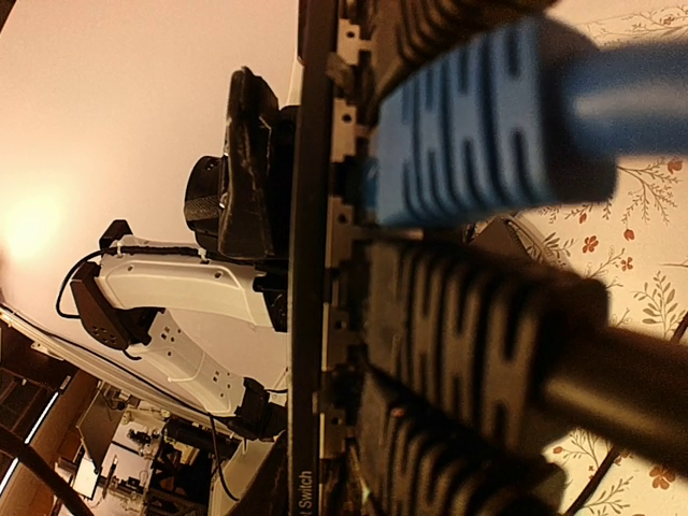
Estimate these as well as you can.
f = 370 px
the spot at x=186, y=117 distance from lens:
0.588 m
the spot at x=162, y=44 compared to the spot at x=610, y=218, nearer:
the spot at x=610, y=218
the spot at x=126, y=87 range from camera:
0.543 m
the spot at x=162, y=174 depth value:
0.612 m
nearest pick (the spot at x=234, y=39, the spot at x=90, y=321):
the spot at x=90, y=321
